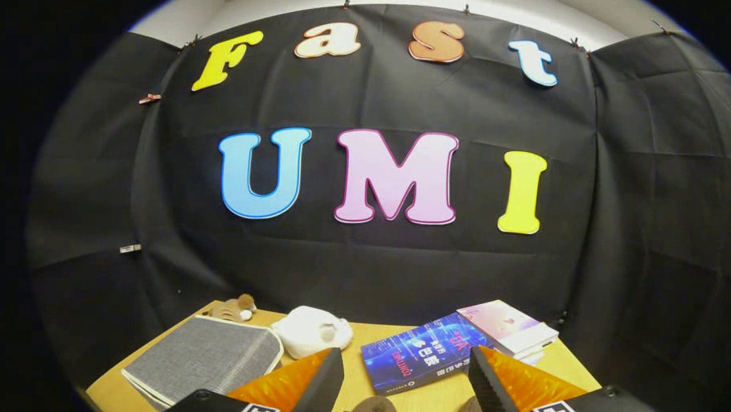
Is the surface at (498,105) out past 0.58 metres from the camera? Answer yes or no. yes
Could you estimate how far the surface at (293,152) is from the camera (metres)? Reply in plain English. 0.792 metres or so.
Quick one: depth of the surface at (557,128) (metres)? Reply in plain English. The camera is 0.718 metres from the surface at (557,128).
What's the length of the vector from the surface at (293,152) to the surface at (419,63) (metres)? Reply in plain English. About 0.519 metres.
